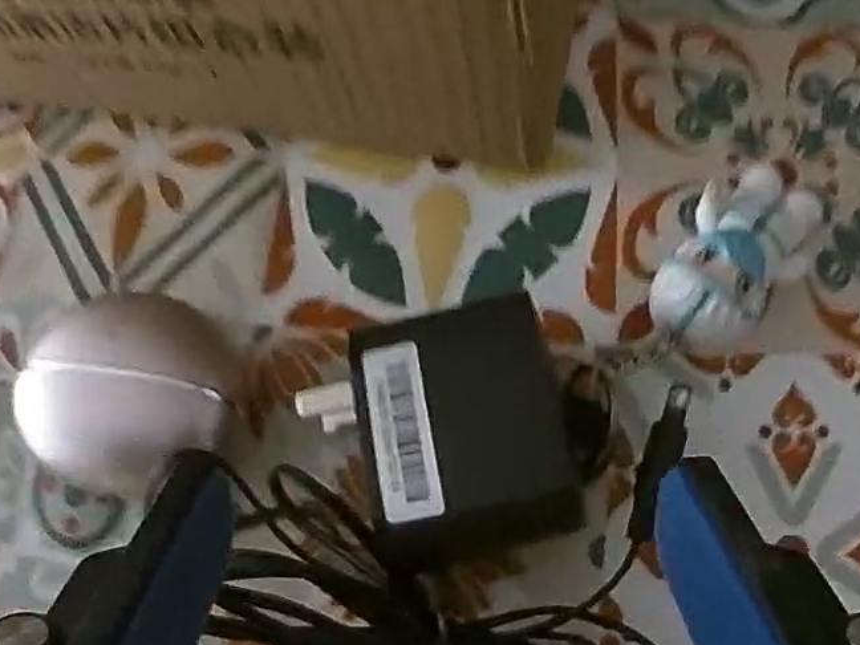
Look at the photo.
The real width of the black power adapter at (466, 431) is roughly 0.042 meters.
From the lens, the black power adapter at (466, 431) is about 0.160 meters away.
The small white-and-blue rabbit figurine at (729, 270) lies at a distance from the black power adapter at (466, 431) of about 0.068 meters.
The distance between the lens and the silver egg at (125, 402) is 0.179 meters.
